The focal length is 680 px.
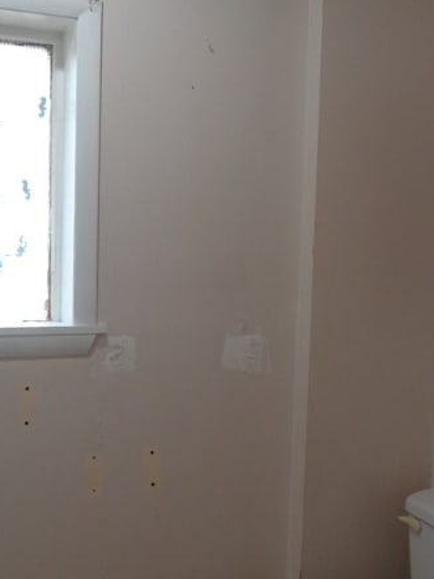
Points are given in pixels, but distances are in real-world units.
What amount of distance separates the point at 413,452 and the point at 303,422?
40 cm

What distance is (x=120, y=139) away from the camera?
5.61ft

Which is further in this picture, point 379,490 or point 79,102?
point 379,490

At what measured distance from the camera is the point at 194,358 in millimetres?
1831

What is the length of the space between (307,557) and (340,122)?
1.20m

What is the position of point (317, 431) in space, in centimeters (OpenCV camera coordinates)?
(28, 40, 191)

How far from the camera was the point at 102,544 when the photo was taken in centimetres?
174

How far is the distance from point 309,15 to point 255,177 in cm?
46

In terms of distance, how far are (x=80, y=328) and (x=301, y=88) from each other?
896mm

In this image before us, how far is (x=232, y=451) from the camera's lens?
188cm

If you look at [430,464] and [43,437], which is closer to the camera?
[43,437]

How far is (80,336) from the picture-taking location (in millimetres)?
1684

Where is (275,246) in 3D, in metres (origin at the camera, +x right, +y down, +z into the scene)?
(0.16, -0.12, 1.91)

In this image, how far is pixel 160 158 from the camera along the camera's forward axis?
1.76m

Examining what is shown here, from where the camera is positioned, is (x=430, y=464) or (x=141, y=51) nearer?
(x=141, y=51)

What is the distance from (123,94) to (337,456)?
1.15 metres

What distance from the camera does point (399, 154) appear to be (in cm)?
198

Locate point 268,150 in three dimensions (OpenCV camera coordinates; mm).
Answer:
(138, -376, 1881)

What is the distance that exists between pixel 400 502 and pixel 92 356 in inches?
40.6

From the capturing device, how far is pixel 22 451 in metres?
1.65

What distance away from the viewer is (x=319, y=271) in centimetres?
189
